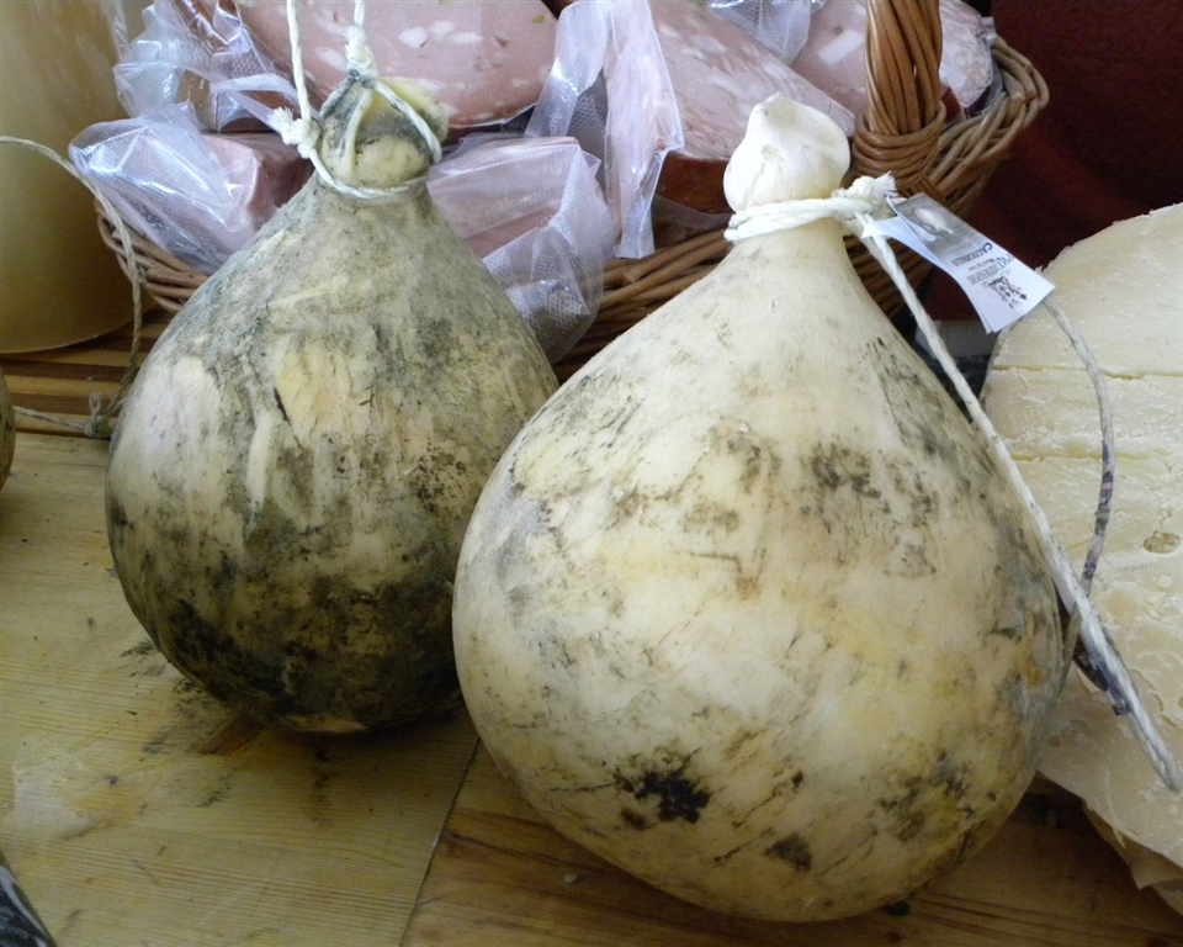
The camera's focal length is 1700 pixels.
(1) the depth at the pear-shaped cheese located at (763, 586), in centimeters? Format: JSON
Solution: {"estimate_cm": 52.3}
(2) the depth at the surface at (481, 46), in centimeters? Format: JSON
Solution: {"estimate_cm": 82.9}
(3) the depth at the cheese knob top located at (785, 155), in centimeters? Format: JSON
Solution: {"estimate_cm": 56.9}
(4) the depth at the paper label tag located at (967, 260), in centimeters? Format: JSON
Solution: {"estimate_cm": 56.6}
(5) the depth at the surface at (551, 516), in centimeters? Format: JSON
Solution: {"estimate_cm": 55.5}
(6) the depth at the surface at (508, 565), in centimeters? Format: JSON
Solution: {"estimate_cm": 56.1}
